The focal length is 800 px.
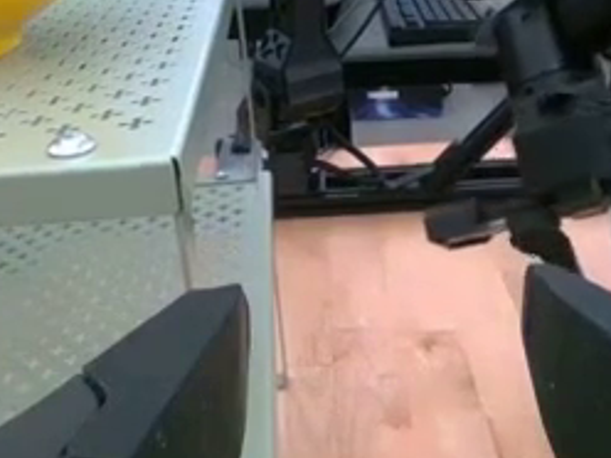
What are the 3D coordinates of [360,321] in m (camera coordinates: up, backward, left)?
(-0.070, -0.621, -0.042)

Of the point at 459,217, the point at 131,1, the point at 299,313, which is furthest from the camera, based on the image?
the point at 299,313

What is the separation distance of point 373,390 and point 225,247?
183mm

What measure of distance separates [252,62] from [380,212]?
0.19m

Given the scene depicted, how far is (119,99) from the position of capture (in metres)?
0.19

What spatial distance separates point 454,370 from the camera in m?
0.56

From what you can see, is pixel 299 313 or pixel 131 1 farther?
pixel 299 313

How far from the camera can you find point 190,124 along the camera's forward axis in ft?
0.55

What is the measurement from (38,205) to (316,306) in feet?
1.65

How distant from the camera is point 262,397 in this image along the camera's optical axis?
0.30 meters

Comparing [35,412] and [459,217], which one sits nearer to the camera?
[35,412]

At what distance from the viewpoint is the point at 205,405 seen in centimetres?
8.2

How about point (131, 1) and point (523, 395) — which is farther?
point (523, 395)

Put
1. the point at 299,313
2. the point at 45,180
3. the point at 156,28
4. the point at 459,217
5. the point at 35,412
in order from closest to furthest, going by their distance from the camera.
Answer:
the point at 35,412, the point at 45,180, the point at 156,28, the point at 459,217, the point at 299,313

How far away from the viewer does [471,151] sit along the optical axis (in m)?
0.76

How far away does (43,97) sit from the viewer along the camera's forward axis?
192 mm

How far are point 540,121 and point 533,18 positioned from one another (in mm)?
65

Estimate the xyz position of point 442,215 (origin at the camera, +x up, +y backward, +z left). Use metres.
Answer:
(0.009, -0.477, -0.081)

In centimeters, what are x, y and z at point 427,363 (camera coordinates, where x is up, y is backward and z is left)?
(-9.3, -56.8, -8.5)

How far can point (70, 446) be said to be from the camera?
63 millimetres

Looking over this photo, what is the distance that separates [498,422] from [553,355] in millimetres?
437

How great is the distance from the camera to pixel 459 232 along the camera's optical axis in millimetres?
475

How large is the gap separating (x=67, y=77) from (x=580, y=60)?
13.03 inches
